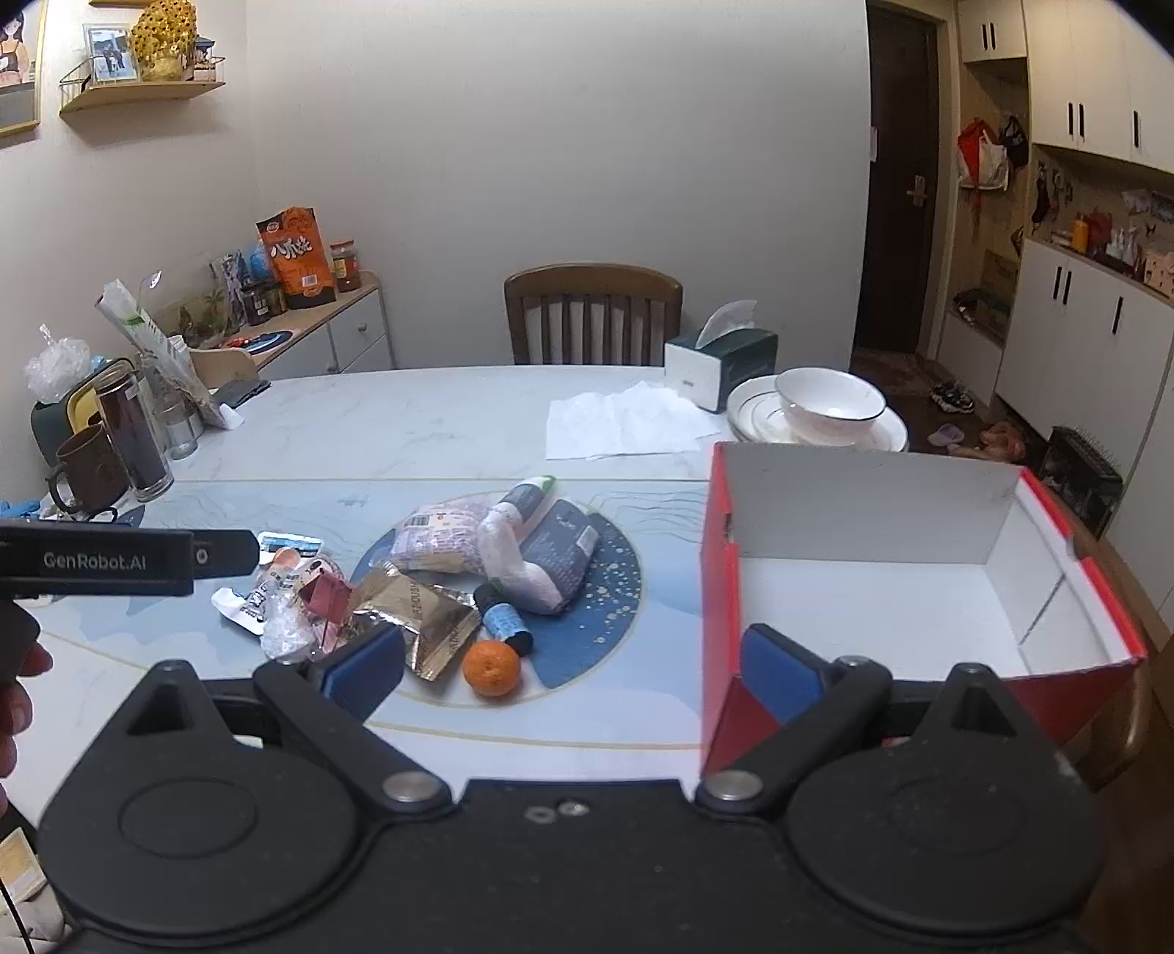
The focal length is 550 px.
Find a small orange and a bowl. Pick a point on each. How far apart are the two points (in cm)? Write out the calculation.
Small orange: pixel (491, 667), depth: about 33.1 cm
Bowl: pixel (821, 392), depth: about 53.5 cm
Offset across the image: about 38.5 cm
Depth offset = 53.5 - 33.1 = 20.4 cm
Distance = sqrt(offset across the image^2 + depth offset^2) = sqrt(38.5^2 + 20.4^2) = 43.6 cm
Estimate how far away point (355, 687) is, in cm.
9.5
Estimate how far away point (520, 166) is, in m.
1.157
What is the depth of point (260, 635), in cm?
38.0
